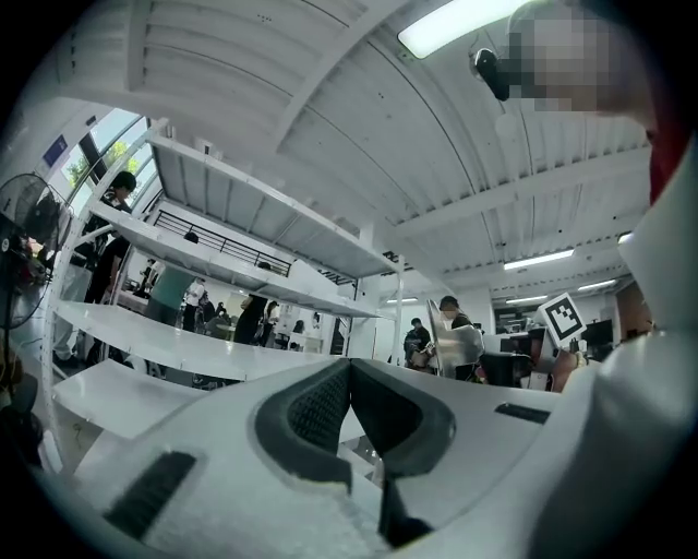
- Seen from the camera, which is farther off, the spot at pixel 303,236 or the spot at pixel 260,305?
- The spot at pixel 260,305
- How far does the spot at pixel 248,147 lie from the point of view of this shot?
- Approx. 3.9 feet
- Estimate how far from the lens the spot at pixel 226,234 is.
- Approx. 17.5 feet
- Between the spot at pixel 340,168 and the spot at pixel 336,342, which is nearer the lens?
- The spot at pixel 340,168
- depth of the spot at pixel 425,204
- Approx. 6.4 feet
